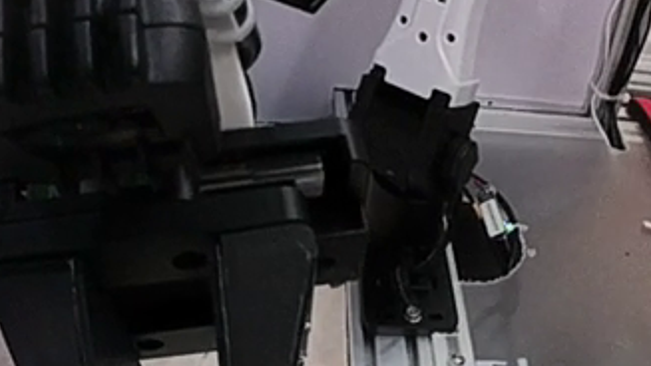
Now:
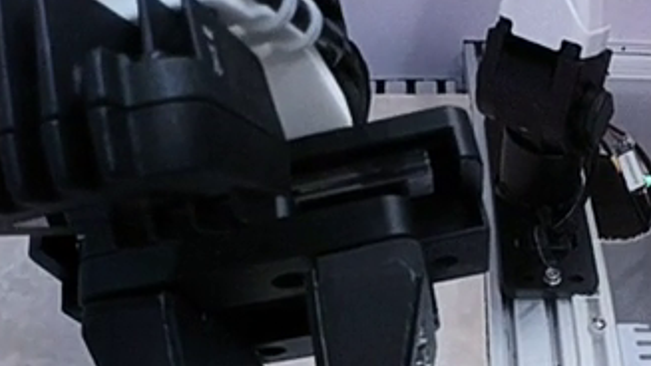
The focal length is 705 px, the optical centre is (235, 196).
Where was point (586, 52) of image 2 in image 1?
[455, 102]
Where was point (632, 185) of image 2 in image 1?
[492, 231]
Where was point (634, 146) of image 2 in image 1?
[495, 194]
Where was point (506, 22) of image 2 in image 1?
[380, 69]
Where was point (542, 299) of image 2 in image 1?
[403, 336]
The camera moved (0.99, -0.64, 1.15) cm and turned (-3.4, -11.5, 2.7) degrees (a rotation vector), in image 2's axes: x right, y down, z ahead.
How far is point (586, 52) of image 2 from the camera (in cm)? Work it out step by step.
In image 1: (455, 102)
Lens distortion: too large to triangulate
Depth ≈ 37.1 cm
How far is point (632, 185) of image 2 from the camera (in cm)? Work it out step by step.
In image 1: (492, 231)
Lens distortion: too large to triangulate
Depth ≈ 49.5 cm
